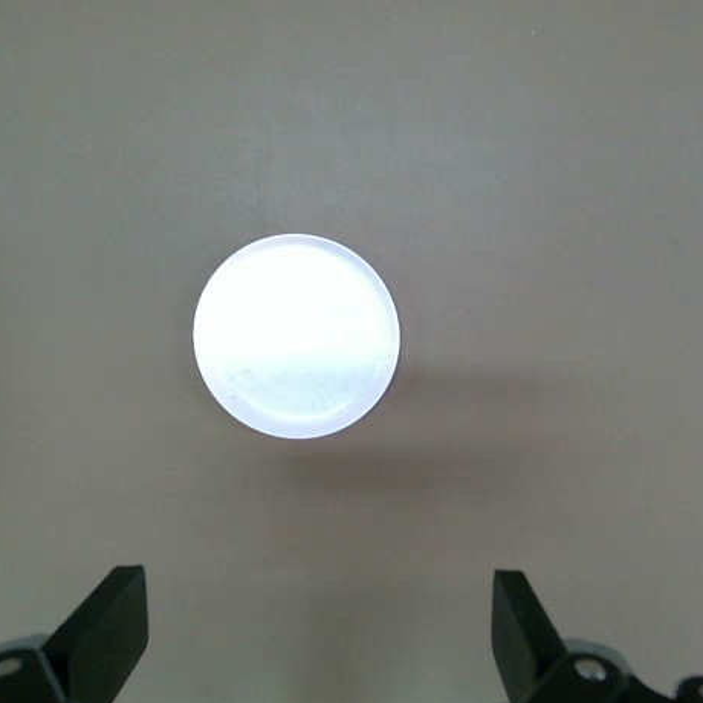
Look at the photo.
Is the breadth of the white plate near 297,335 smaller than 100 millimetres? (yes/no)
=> No.
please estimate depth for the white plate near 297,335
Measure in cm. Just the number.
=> 54.4
